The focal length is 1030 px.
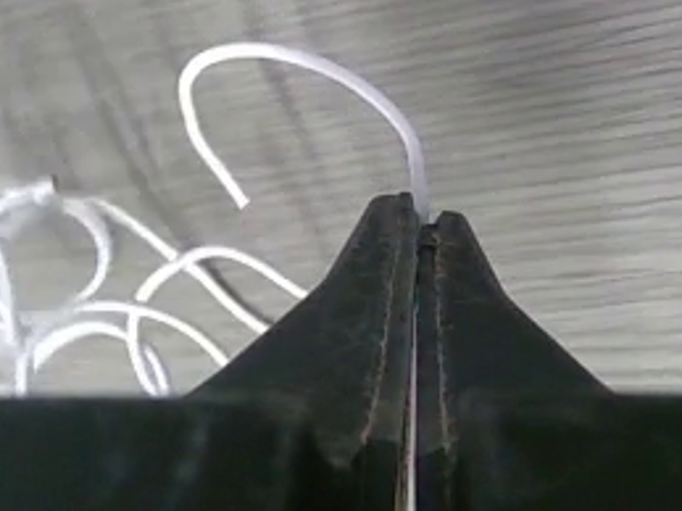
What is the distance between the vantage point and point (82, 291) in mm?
214

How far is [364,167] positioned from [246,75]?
0.025 meters

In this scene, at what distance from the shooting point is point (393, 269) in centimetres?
11.8

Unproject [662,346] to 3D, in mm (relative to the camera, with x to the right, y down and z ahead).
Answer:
(56, 16, 179)

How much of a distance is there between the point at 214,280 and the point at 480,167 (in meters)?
0.060

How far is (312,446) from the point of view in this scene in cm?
4.3

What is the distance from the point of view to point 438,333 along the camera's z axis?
98 millimetres

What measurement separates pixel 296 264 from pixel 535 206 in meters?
0.047

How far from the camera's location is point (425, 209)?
17.5cm

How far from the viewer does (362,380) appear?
0.087m

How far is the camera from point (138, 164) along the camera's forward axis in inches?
7.51

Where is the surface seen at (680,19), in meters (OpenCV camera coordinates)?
(0.049, -0.034, 0.144)

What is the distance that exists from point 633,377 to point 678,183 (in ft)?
0.137

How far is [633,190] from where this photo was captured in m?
0.163

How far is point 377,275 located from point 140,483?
0.081 metres

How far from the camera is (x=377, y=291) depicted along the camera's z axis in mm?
110

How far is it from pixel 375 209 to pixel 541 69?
0.116 ft

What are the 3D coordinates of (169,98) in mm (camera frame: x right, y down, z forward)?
(-29, -27, 180)
